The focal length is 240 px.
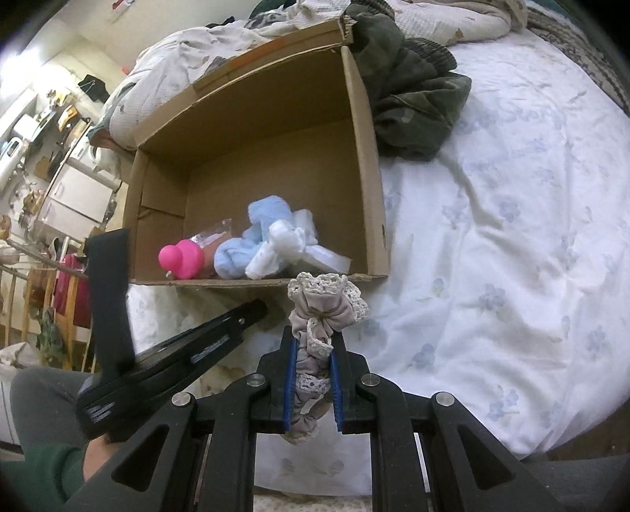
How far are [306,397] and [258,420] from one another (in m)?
0.038

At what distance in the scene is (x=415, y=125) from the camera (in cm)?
19.2

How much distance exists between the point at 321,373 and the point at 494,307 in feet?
0.506

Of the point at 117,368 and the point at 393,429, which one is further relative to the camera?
the point at 117,368

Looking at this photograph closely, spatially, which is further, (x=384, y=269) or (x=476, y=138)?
(x=476, y=138)

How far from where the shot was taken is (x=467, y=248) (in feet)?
0.593

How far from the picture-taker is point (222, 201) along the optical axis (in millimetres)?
288

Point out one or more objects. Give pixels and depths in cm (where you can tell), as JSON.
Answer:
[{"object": "grey lace-trimmed scrunchie", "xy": [321, 311]}, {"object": "open cardboard box", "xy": [364, 158], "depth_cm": 12.4}, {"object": "flowered bed sheet", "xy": [512, 236], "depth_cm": 16.1}]

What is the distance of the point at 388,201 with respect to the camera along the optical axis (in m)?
0.222

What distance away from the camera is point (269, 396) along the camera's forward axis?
0.072m

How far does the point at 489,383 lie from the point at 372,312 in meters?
0.119

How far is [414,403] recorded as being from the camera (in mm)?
67

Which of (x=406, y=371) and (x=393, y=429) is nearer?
(x=393, y=429)

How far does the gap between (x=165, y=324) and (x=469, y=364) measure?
360 mm

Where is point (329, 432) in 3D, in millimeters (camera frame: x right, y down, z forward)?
(14, 138, 177)

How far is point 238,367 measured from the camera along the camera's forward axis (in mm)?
229

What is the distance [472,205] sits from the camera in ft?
0.617

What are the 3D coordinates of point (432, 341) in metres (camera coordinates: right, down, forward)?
(0.086, 0.049, 0.155)
